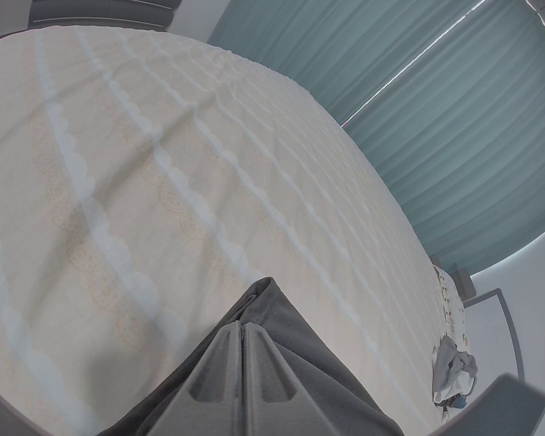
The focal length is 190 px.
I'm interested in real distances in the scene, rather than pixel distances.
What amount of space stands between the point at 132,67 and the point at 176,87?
7.5cm

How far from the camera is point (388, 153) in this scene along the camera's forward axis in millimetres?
1332

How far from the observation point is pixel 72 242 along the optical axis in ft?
0.245

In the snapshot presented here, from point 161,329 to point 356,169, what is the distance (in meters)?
0.707

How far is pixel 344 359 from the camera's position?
0.173 meters

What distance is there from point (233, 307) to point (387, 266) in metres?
0.391

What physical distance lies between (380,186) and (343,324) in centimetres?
86.5

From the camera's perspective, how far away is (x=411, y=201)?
137.6 cm

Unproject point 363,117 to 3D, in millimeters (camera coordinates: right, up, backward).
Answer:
(704, 754, -1313)

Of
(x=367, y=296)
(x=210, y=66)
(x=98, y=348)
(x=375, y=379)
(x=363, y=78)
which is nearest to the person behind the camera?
(x=98, y=348)

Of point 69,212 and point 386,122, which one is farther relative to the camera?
point 386,122

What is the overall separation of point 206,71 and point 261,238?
36.9cm

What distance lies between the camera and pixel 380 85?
3.777ft

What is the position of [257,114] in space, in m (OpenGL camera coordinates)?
(-0.024, 0.195, -0.336)

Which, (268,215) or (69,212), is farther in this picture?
(268,215)

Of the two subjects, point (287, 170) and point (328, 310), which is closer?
point (328, 310)

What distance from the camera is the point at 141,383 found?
0.066 m

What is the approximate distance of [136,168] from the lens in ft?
0.420

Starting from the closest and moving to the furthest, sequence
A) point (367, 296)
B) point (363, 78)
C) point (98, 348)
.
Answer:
1. point (98, 348)
2. point (367, 296)
3. point (363, 78)

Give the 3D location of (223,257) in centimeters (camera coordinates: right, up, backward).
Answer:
(-3.8, -3.1, -14.5)

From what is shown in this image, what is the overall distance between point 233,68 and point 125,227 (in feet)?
1.742

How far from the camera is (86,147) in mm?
103

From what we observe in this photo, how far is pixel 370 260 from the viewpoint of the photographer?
13.14 inches
